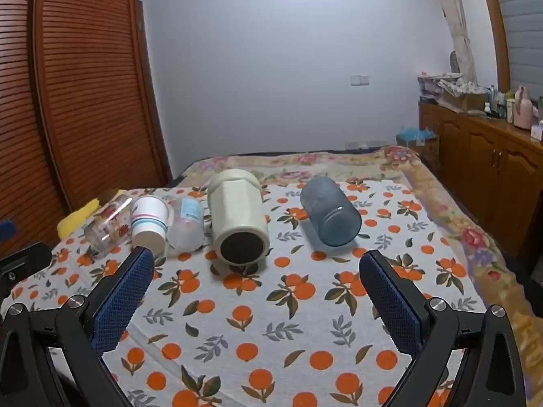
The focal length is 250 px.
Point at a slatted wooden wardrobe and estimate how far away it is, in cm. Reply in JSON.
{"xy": [48, 114], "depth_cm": 67.2}
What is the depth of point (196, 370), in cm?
17.6
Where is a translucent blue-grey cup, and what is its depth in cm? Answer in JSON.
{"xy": [336, 220], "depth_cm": 30.5}
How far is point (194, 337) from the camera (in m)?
0.213
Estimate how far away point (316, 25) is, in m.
1.865
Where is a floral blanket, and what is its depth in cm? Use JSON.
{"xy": [334, 166], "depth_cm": 132.0}
